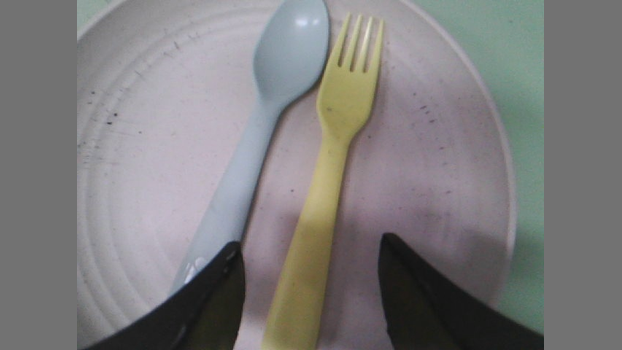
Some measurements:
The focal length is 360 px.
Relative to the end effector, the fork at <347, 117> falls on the right.
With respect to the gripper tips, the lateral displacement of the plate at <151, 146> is 77 mm left.
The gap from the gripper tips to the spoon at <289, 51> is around 99 mm.
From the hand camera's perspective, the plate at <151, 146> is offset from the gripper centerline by 21 mm up.
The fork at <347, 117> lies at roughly 163 mm from the camera.
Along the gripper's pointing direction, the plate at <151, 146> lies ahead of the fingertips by 62 mm.
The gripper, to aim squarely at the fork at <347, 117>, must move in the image up.
